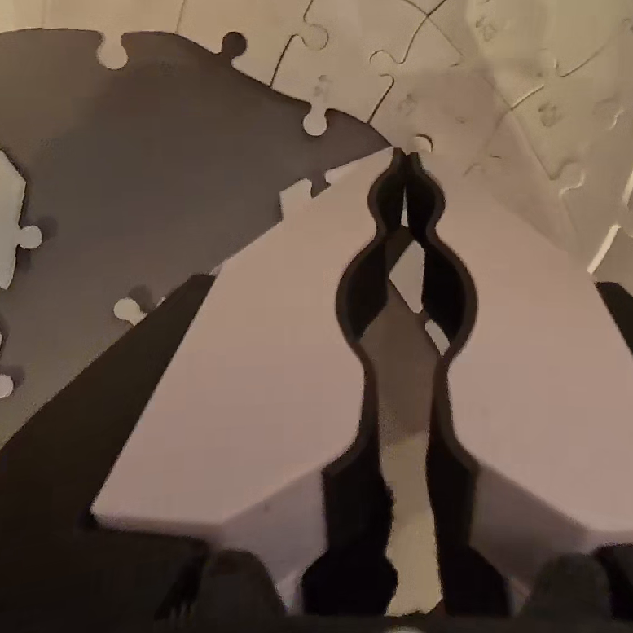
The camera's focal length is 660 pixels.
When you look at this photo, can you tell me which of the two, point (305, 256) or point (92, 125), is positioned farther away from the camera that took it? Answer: Point (92, 125).
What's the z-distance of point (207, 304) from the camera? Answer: Approx. 9.4 cm.
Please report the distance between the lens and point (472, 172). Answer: Approx. 14.8 cm.
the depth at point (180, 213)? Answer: Approx. 16.4 cm.
